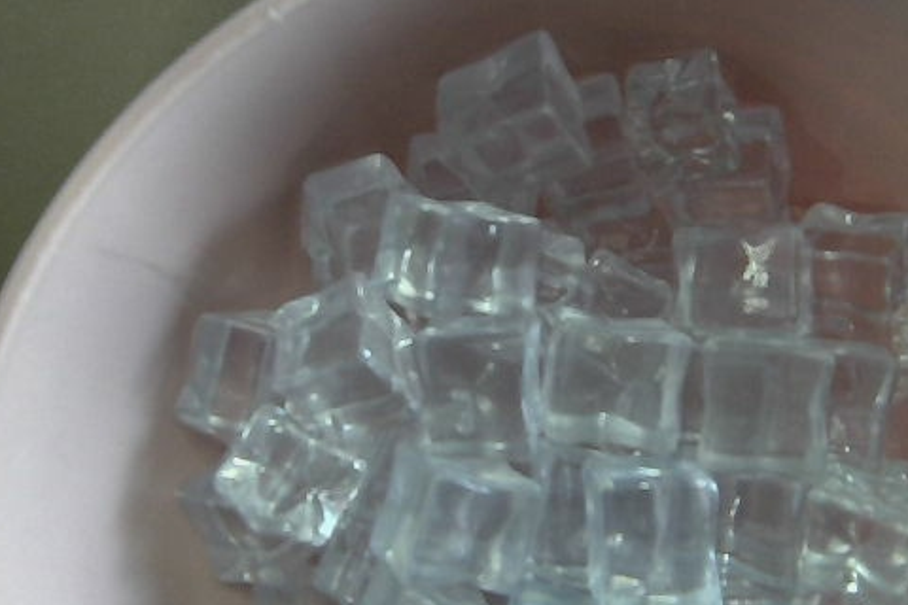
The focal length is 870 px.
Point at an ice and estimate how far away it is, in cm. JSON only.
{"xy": [653, 511], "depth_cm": 15.5}
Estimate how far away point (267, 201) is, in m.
0.173
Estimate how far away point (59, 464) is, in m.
0.144
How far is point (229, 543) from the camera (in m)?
0.180
